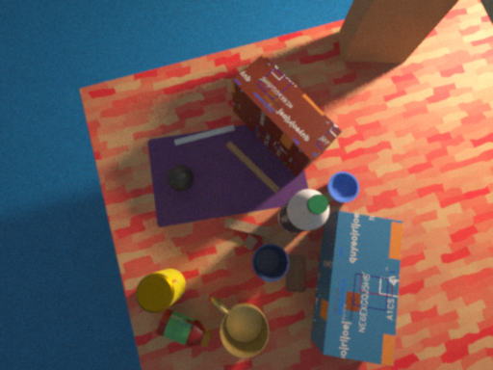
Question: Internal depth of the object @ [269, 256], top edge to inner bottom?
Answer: roughly 0.07 meters

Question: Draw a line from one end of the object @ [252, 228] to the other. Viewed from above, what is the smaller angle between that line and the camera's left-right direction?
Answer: roughly 14°

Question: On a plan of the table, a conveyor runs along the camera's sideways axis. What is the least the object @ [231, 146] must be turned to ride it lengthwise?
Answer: roughly 45°

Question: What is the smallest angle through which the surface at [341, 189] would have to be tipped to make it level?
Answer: roughly 0°

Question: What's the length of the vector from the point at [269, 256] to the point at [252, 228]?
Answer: roughly 0.07 meters

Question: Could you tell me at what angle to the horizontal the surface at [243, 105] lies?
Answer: roughly 90°

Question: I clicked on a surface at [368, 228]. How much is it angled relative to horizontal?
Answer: roughly 0°

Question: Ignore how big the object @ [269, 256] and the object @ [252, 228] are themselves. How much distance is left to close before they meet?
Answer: roughly 0.02 meters

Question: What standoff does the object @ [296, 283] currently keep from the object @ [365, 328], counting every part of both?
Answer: roughly 0.02 meters

